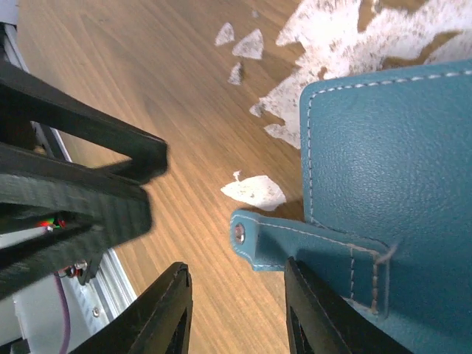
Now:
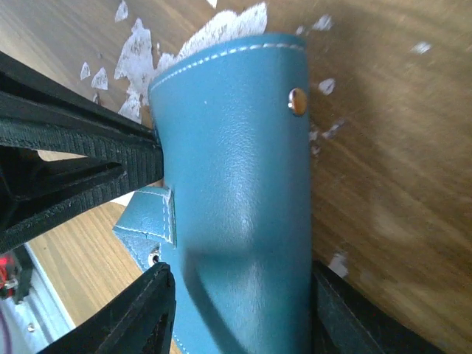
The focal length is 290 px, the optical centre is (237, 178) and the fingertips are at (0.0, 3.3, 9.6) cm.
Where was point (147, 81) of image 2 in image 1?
[339, 49]
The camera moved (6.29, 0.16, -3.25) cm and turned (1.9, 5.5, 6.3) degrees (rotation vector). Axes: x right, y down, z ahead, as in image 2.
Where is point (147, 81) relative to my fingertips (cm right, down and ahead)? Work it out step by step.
Match in image 1: (339, 49)
Lens distortion: small
Without the rotation = (339, 49) rotated by (-1.9, -5.5, -6.3) degrees = (294, 55)
Disparity in x = 294 - 147 = 147 px
Pixels from centre = 294 - 237 = 57 px
Depth = (focal length * move right - pixels from centre * move ahead) / disparity = (290 * 6.29 - 57 * (-3.25)) / 147 = (1824.1 - (-185.25)) / 147 = 2009.35 / 147 = 13.7 cm
Right of the camera = (x - centre x) * depth / focal length = (147 - 237) * 13.7 / 290 = -4.3 cm
Down from the camera = (y - centre y) * depth / focal length = (81 - 178) * 13.7 / 290 = -4.6 cm
Offset = (right, down, depth) - fingertips = (-4.3, -4.6, 13.7) - (0.0, 3.3, 9.6) = (-4.3, -7.9, 4.1) cm
Would the fingertips close on that exact spot? no
